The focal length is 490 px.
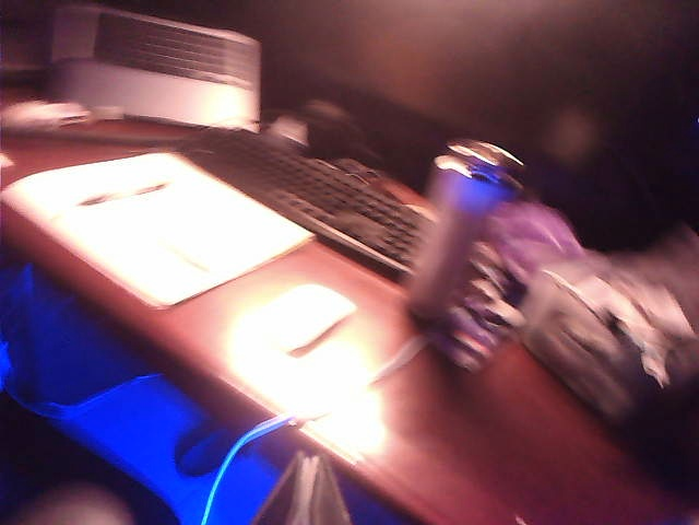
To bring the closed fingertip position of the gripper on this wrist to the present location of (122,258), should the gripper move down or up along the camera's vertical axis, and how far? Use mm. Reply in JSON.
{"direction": "up", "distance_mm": 43}

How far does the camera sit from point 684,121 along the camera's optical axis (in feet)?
2.555

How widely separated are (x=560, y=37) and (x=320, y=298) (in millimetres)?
560

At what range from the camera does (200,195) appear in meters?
0.674

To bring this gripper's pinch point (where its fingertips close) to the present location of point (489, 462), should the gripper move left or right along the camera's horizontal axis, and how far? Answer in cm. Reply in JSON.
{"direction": "right", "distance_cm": 11.9}

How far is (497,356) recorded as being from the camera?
54.3 cm

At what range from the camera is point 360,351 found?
49.9 centimetres

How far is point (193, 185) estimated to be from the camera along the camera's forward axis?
0.693 meters

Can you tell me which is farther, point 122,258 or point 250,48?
point 250,48

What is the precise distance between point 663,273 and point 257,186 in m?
0.548

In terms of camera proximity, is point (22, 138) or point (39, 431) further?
point (22, 138)

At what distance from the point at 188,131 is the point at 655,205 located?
0.832 meters

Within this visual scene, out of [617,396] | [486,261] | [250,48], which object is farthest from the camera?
[250,48]

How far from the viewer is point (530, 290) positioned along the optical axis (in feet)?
2.054

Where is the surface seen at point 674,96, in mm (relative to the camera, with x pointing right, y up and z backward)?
(482, 255, -760)

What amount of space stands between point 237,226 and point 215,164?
6.88 inches

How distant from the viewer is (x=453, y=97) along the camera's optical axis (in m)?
0.856

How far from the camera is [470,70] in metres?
0.828

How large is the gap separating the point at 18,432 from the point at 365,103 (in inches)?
28.62

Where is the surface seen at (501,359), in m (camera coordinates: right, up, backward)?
(0.156, -0.104, -0.540)

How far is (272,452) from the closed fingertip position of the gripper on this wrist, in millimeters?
354

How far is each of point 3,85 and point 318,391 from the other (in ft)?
2.720

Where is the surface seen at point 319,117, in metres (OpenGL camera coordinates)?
(-0.065, 0.242, -0.822)

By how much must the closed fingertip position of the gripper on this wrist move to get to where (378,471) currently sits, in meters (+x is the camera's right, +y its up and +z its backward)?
(0.025, -0.124, -0.292)

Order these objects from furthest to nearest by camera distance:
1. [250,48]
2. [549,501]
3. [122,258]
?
[250,48] → [122,258] → [549,501]

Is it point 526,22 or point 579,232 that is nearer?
point 526,22

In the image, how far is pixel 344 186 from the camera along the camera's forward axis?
0.758 metres
